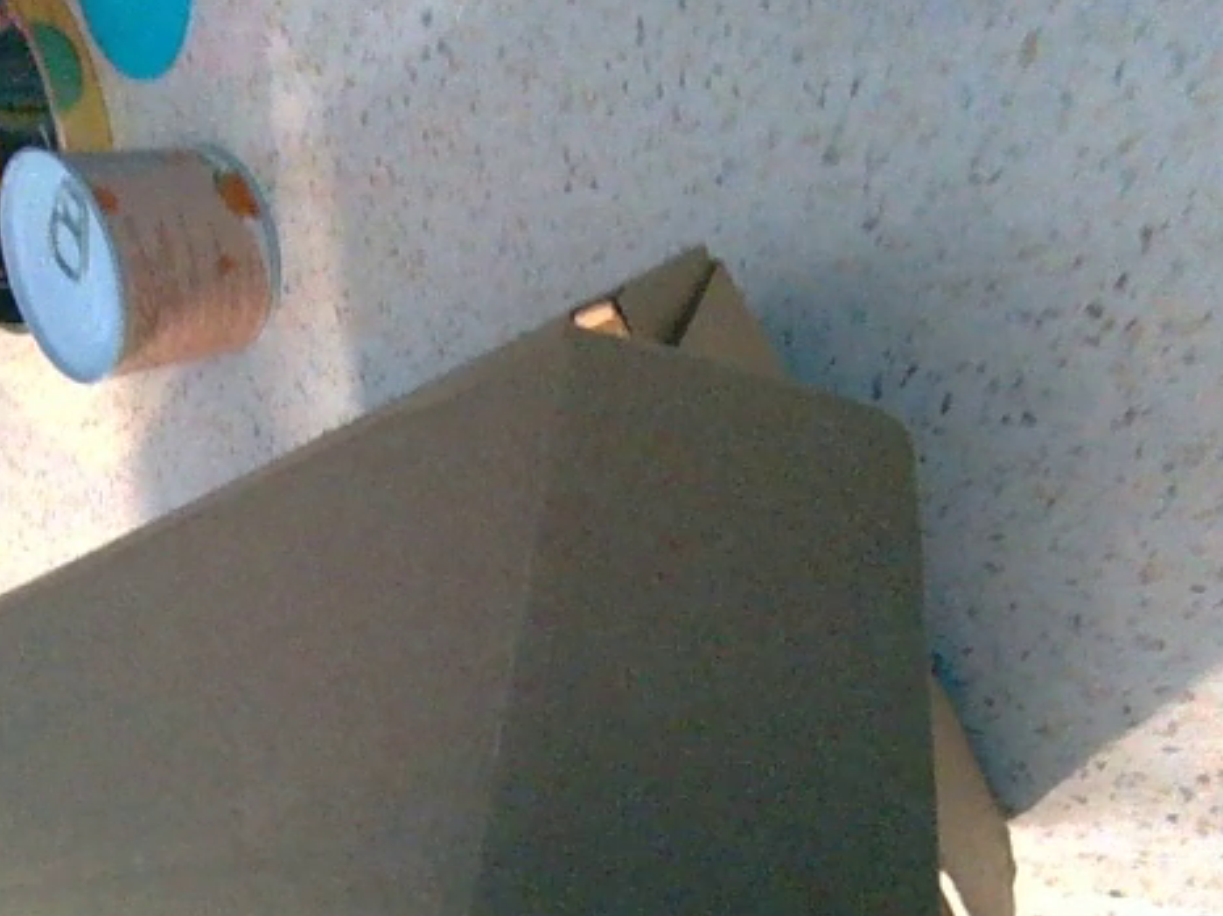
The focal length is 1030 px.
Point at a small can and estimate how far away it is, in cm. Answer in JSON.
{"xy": [135, 258], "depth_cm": 32.2}
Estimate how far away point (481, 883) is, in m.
0.101
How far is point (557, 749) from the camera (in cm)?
10.8
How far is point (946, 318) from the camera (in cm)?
22.3
